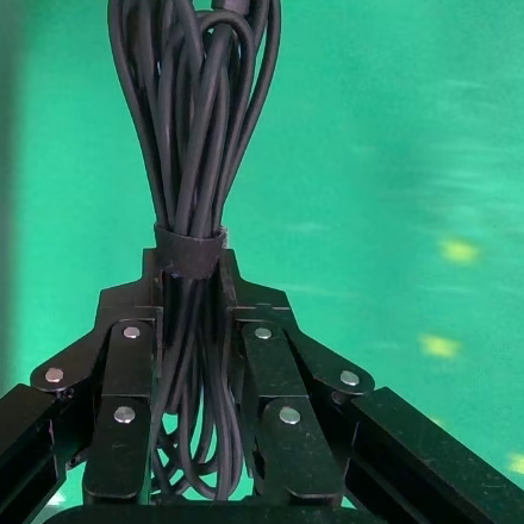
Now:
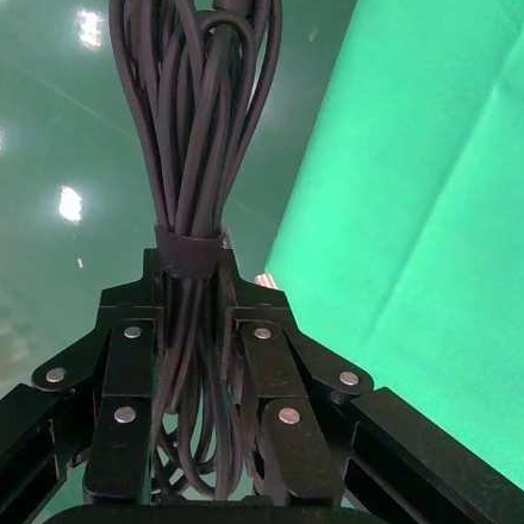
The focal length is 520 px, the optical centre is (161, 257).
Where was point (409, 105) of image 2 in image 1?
[72, 274]
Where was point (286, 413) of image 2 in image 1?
on the gripper
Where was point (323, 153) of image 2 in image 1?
[24, 323]
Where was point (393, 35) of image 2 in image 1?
[47, 217]
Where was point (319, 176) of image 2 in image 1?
[27, 345]
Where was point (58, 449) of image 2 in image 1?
on the gripper
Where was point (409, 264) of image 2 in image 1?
hidden
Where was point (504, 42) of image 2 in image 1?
[119, 218]
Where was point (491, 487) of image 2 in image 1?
on the gripper
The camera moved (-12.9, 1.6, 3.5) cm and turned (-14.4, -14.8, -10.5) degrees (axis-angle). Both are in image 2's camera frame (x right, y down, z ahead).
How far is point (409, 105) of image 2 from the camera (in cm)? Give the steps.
Match in image 1: (72, 274)
Lens distortion: small
With the camera's turn undone = (72, 274) rotated by (14.4, 14.8, 10.5) degrees = (217, 138)
Disparity in x = 217 - 409 = -192 px
Pixels from centre = 217 - 161 = 56 px
Depth = (focal length * move right - pixels from centre * move ahead) / disparity = (520 * (-12.9) - 56 * 3.5) / (-192) = (-6708 - 196) / (-192) = -6904 / (-192) = 36.0 cm
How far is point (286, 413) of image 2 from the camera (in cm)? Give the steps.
Match in image 1: it moves with the camera, so can't triangulate
Depth by eye ≈ 9.4 cm
